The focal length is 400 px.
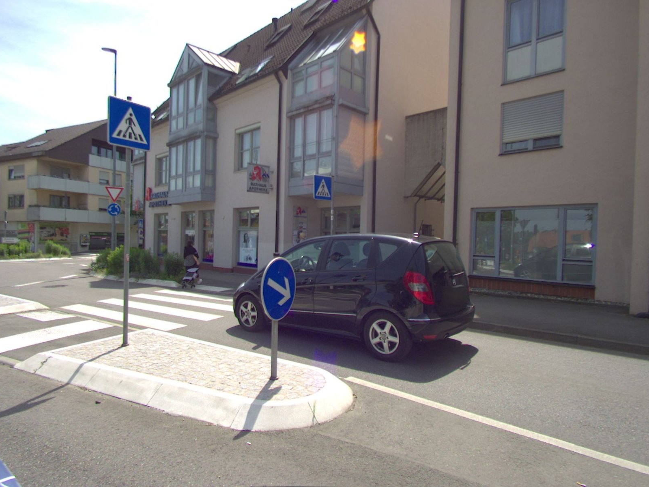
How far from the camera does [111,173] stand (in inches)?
1634

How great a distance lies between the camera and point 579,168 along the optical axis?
10020 millimetres

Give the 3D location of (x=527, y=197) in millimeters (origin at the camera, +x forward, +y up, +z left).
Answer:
(10798, 1152, -5167)

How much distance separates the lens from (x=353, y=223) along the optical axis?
1682cm

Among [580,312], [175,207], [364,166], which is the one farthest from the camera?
[175,207]

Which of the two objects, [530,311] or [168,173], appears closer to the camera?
[530,311]

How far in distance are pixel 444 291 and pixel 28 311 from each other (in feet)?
28.6

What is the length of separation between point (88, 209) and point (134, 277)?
99.2 feet

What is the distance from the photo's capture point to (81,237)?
3986 centimetres

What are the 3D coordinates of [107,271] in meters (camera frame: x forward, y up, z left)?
(16.31, -1.14, 9.09)

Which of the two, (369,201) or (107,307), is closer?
(107,307)

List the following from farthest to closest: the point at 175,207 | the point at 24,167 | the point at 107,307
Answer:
the point at 24,167 → the point at 175,207 → the point at 107,307

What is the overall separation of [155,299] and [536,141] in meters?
10.7

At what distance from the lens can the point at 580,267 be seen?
1010cm

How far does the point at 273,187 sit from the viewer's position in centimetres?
1515

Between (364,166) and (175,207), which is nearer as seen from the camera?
(364,166)

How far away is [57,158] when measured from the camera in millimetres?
36148

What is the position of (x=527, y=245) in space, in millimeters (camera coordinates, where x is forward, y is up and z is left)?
(10875, -55, -5203)

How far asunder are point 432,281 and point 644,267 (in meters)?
7.10

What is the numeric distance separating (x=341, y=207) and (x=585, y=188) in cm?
759

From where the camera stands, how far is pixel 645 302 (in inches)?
363

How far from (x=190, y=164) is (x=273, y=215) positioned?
8.04m

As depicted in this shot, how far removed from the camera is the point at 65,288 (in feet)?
42.8
